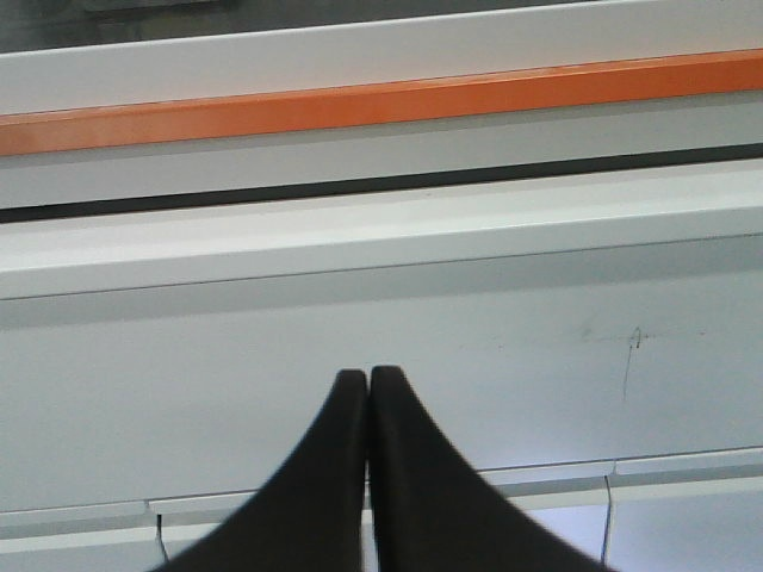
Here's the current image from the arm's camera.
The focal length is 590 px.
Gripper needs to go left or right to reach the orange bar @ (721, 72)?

Confirmed: right.

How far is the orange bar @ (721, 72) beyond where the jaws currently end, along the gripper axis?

The orange bar @ (721, 72) is 10.7 in ahead.

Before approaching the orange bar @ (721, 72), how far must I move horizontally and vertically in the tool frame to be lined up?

Go 8.7 in right and 1.8 in up.

